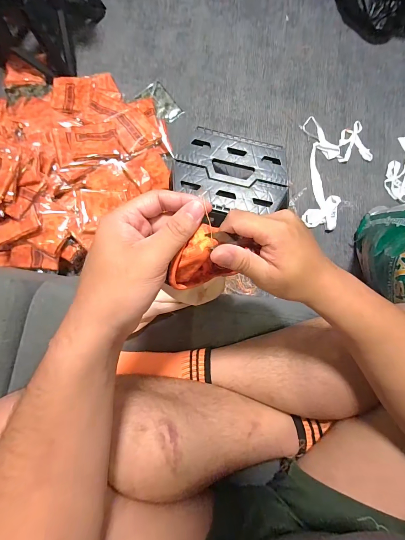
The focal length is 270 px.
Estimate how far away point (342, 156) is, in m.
0.89
